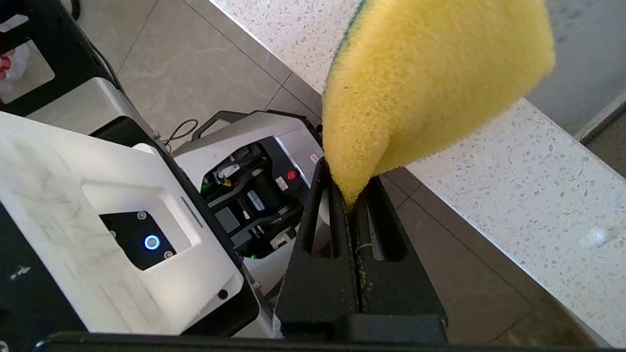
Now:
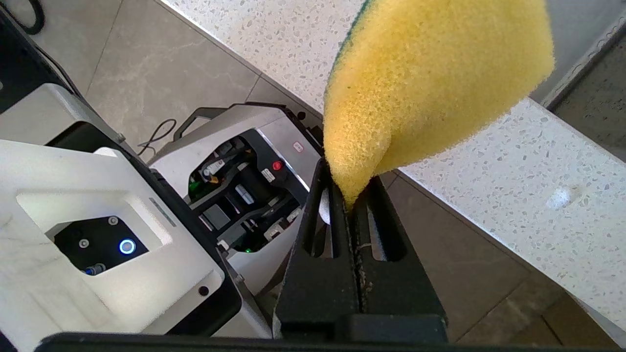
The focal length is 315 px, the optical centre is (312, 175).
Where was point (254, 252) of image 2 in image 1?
[259, 259]
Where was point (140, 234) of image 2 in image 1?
[168, 232]
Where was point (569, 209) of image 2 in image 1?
[602, 250]
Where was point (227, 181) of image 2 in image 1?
[240, 186]
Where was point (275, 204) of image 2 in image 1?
[284, 213]
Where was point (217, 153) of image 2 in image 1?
[233, 157]
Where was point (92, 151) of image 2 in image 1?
[131, 146]
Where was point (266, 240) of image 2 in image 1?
[272, 248]
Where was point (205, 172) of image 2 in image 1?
[219, 174]
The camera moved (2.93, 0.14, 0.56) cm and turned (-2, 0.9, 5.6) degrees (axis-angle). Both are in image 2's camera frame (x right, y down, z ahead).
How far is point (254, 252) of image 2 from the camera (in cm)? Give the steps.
In image 1: (259, 259)
Lens distortion: small
Corrected for the turn = (259, 259) rotated by (2, -0.9, -5.6) degrees = (262, 253)
Shift in x = 262 - 254 = 8 px, too small to triangulate
Depth ≈ 115.3 cm
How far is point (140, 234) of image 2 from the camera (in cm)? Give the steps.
In image 1: (168, 232)
Lens distortion: small
Corrected for the turn = (168, 232) rotated by (2, -0.9, -5.6) degrees = (169, 235)
Shift in x = 169 - 140 = 29 px
Pixels from centre = 169 - 312 = -143 px
Depth = (focal length * move right - pixels from centre * move ahead) / shift = (315 * 2.93 - (-143) * 0.56) / 29 = (922.95 - (-80.08)) / 29 = 1003.03 / 29 = 34.6 cm
